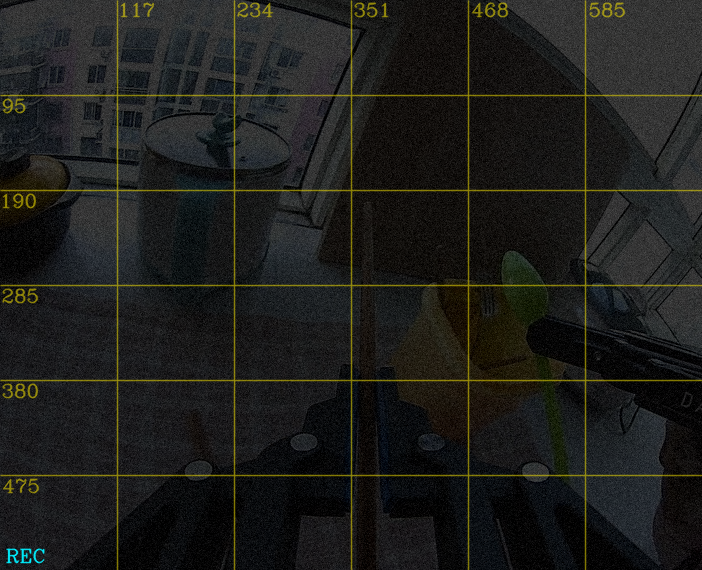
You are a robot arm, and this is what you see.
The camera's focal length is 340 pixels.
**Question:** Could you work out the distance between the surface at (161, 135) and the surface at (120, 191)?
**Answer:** Looks like 22 cm.

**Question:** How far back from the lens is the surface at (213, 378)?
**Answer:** Approximately 29 cm.

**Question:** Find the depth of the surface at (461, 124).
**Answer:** Roughly 41 cm.

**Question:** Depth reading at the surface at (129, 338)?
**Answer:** Somewhere near 28 cm.

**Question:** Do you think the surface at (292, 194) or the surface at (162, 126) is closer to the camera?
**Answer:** The surface at (162, 126) is nearer.

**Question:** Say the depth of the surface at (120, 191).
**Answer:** Approximately 42 cm.

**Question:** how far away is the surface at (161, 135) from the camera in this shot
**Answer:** 28 cm.

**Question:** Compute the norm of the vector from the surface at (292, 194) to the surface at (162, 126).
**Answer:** 27 cm or so.

